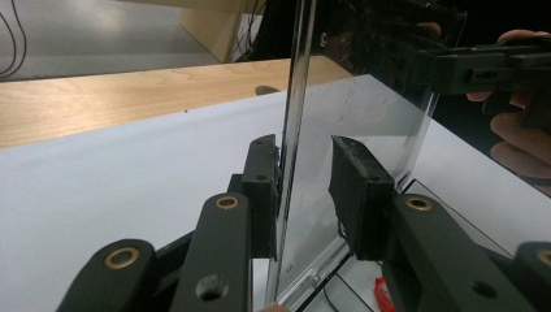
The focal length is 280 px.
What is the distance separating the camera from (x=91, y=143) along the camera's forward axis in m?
0.203

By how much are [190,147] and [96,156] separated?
6.7cm

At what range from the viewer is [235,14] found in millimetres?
1639

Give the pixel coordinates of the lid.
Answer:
(364, 124)

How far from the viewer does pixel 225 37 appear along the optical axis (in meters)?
1.741

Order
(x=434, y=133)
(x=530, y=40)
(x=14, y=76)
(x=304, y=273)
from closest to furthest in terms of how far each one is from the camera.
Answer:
1. (x=304, y=273)
2. (x=530, y=40)
3. (x=434, y=133)
4. (x=14, y=76)

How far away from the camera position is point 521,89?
180mm

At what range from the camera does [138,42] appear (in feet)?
5.501

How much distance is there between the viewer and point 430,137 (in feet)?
1.398

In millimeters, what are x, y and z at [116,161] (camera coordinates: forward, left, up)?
(200, 113, -4)

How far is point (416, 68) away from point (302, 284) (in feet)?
0.491

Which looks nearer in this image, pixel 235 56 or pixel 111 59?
pixel 111 59

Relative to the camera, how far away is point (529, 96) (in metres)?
0.188

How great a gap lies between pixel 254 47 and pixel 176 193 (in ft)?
4.530

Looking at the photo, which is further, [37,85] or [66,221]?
[37,85]

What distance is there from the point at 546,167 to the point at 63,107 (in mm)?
397

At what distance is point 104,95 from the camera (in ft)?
0.901

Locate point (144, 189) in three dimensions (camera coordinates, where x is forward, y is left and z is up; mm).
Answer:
(192, 89, -23)
